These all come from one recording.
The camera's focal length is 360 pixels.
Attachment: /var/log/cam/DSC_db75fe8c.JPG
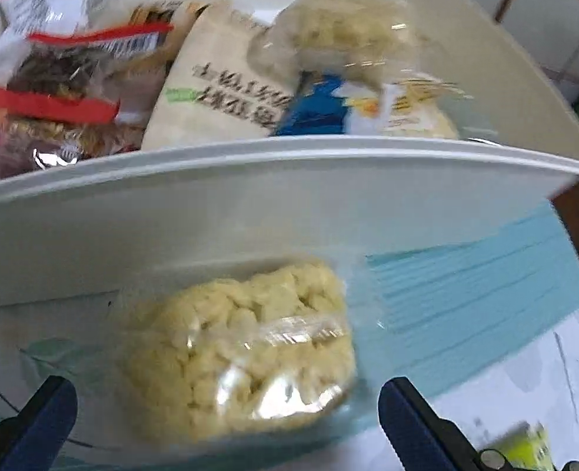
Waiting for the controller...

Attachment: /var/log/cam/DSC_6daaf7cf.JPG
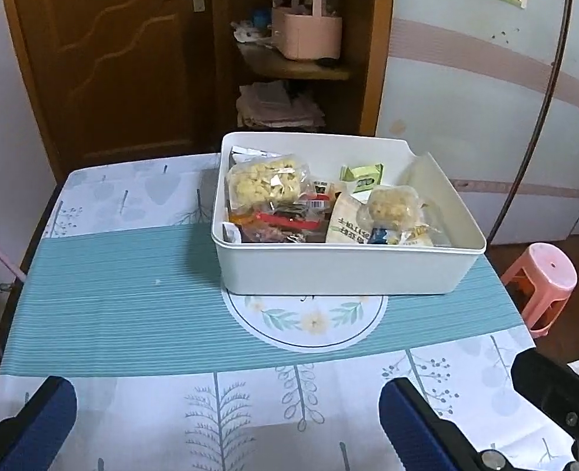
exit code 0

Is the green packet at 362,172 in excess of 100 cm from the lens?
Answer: Nope
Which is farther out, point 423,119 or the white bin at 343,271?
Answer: Point 423,119
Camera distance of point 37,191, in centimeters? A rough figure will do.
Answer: About 132 cm
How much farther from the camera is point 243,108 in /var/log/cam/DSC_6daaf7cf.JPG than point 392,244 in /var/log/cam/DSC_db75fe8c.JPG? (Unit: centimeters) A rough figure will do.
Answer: 115 cm
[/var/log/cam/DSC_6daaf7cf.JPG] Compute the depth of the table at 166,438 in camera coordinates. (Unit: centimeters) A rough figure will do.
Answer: About 27 cm
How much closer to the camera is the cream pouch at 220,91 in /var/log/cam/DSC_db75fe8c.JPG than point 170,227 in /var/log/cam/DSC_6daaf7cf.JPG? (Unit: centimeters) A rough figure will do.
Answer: 34 cm
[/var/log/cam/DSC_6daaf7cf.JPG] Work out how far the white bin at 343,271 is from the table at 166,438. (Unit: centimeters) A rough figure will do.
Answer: About 24 cm
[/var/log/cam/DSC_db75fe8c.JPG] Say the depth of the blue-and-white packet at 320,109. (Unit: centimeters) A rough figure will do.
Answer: About 14 cm
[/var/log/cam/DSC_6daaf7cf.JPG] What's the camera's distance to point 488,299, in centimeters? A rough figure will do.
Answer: About 43 cm
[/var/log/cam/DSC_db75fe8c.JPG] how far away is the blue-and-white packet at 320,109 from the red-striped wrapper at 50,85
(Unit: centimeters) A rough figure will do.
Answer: About 11 cm
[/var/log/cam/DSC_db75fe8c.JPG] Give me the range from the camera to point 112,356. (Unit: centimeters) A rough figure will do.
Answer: About 12 cm
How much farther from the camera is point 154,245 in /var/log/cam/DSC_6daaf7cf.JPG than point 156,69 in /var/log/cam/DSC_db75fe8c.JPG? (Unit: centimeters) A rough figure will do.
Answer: 30 cm
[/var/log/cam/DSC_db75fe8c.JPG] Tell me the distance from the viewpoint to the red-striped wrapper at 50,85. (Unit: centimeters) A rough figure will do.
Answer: About 12 cm
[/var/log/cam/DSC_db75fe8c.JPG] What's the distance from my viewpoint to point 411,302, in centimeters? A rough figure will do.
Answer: About 16 cm
